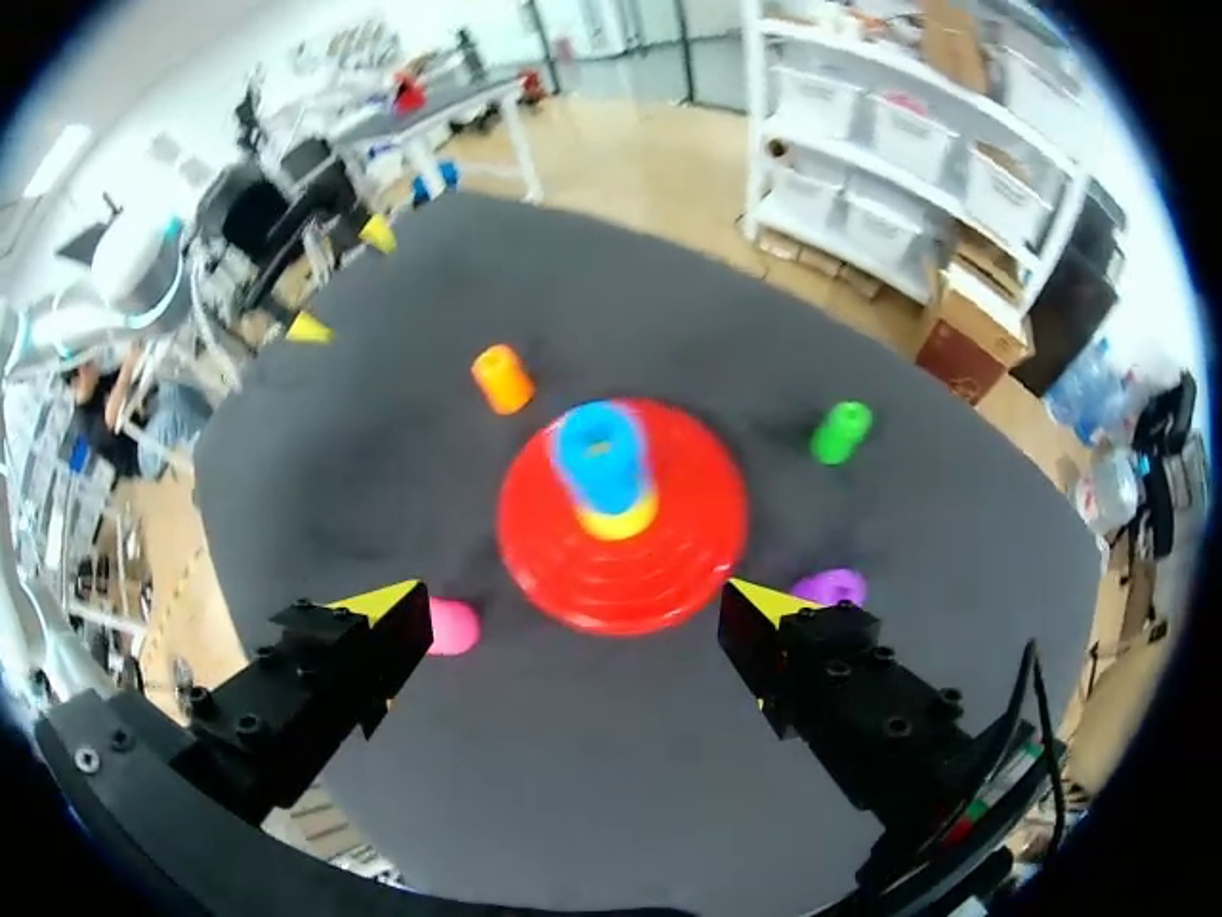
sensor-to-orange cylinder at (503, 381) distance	31.3cm
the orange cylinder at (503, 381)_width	3.7cm
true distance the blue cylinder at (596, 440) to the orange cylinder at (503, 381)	15.1cm
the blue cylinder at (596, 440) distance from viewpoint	18.9cm
